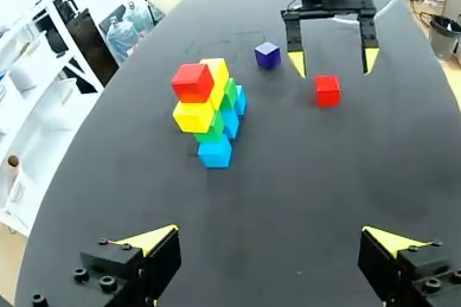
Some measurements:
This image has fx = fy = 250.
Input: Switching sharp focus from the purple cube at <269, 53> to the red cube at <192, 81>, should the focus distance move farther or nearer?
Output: nearer
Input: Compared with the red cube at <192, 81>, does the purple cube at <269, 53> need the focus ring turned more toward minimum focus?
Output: no
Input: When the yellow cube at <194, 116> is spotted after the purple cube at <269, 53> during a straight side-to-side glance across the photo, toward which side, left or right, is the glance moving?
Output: left
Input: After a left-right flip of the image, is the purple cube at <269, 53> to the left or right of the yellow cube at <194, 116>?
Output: left
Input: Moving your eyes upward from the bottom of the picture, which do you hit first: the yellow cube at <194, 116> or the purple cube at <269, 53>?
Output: the yellow cube
